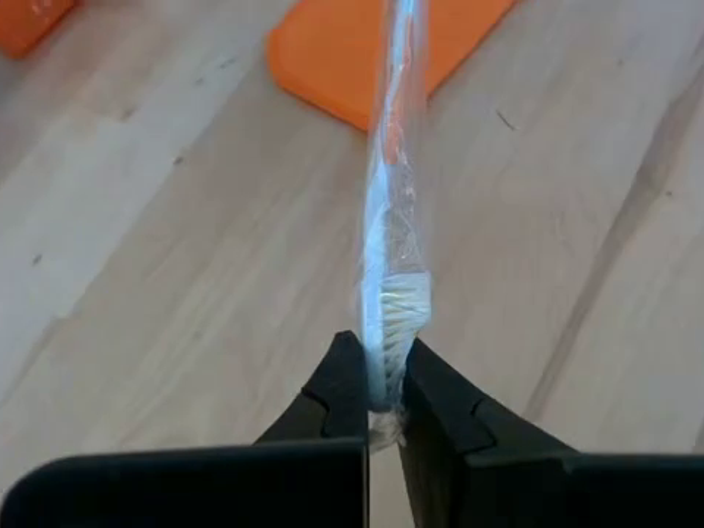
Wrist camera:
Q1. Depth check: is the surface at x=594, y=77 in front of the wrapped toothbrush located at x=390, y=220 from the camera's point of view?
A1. no

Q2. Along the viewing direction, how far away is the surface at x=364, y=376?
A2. 0.084 m

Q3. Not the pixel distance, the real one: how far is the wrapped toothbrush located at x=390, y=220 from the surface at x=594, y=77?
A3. 0.145 m

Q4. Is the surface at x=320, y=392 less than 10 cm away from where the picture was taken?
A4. yes

